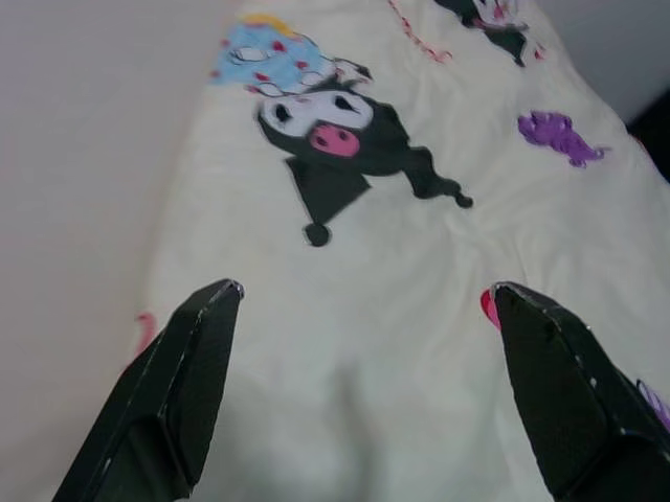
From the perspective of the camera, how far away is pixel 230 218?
291 millimetres

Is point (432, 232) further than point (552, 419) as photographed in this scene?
Yes

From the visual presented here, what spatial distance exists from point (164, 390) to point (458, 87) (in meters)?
0.590

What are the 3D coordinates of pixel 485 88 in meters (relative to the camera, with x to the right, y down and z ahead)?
(0.206, -0.226, 0.593)

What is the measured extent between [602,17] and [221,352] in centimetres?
111.8

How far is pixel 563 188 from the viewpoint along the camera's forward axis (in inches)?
17.95

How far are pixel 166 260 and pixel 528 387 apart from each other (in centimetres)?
21.7

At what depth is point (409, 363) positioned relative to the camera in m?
0.253

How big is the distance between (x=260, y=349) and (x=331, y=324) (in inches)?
1.81

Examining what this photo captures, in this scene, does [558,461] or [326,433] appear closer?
[558,461]

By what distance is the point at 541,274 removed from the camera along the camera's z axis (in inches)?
13.58

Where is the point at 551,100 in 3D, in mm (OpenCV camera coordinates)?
(311, -218, 616)

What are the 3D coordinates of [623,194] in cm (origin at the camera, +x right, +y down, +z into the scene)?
(32.1, -6.3, 47.5)

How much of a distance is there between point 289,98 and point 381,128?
9.2 centimetres

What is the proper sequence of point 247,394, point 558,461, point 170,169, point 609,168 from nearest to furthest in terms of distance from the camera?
point 558,461, point 247,394, point 170,169, point 609,168

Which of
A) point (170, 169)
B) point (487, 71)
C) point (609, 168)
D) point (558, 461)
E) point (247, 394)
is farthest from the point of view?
point (487, 71)

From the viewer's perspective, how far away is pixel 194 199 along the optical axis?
292 mm

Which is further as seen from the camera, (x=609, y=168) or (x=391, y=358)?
(x=609, y=168)

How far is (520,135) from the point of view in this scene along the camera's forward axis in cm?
52.0

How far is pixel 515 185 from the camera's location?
17.38 inches

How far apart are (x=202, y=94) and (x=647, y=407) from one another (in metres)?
0.390

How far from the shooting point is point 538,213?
41.2 cm

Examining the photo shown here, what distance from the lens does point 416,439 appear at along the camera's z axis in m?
0.229
